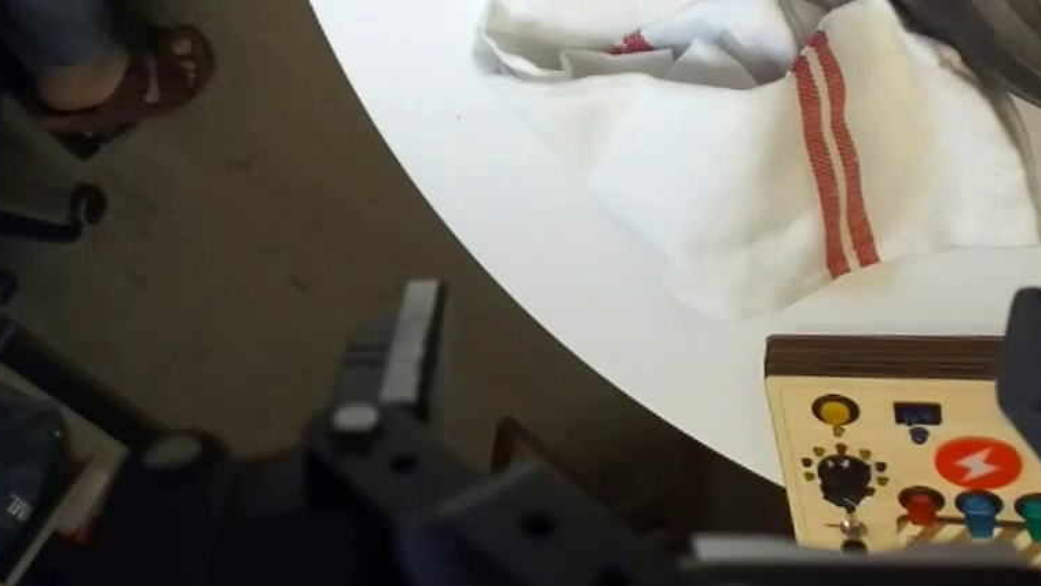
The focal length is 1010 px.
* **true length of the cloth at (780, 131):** 24.9 cm.
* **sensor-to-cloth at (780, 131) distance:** 39.1 cm.
